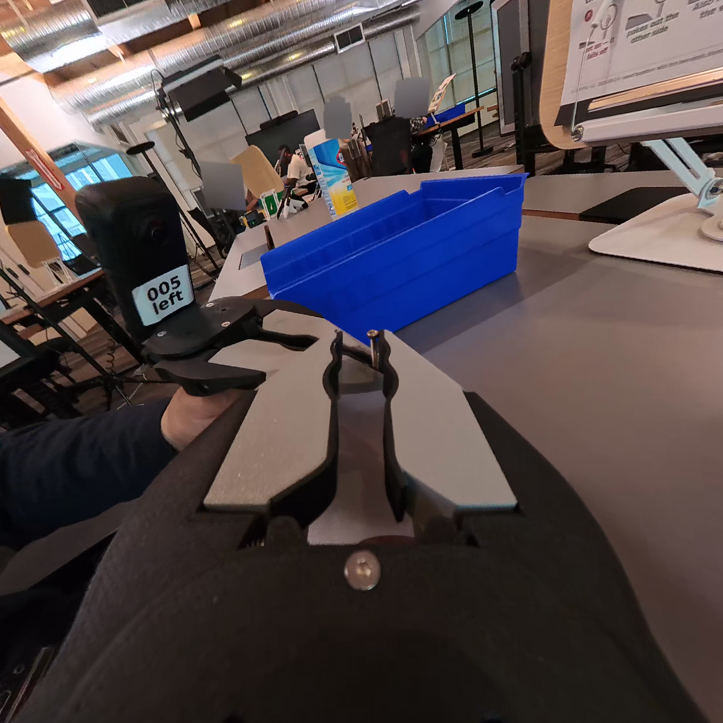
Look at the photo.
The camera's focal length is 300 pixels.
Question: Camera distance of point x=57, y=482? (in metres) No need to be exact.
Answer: 0.27 metres.

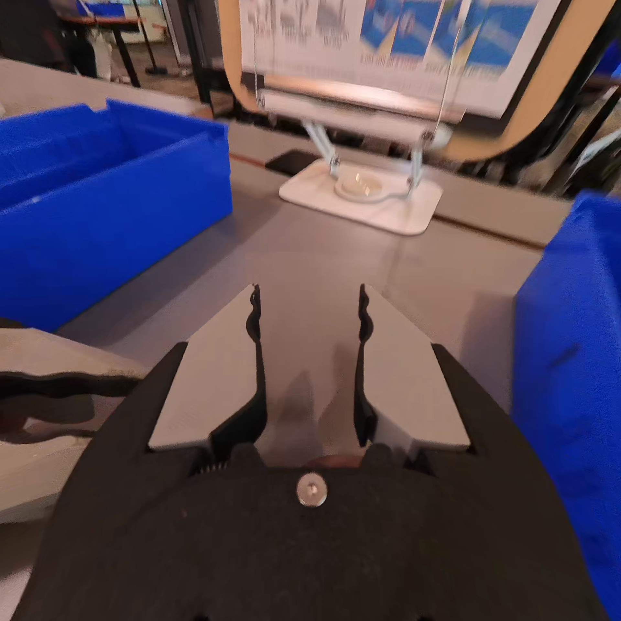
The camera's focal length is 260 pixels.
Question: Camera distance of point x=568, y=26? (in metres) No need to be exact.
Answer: 0.17 metres.

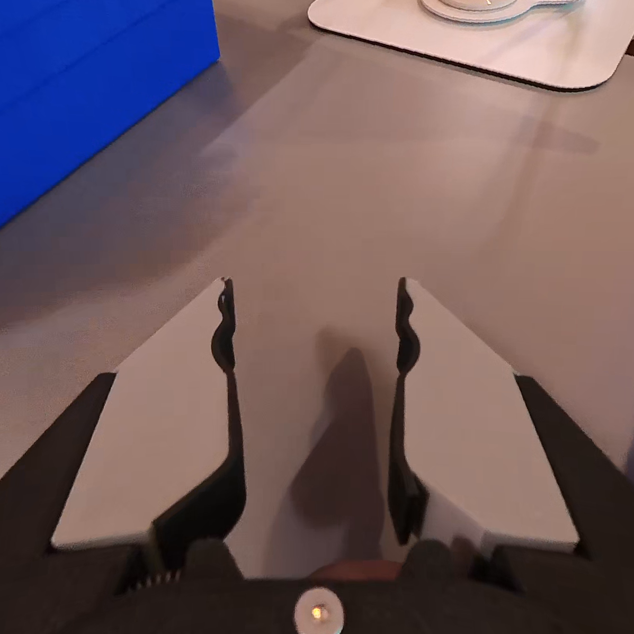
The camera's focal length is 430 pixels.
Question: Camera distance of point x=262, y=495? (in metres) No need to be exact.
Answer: 0.16 metres.

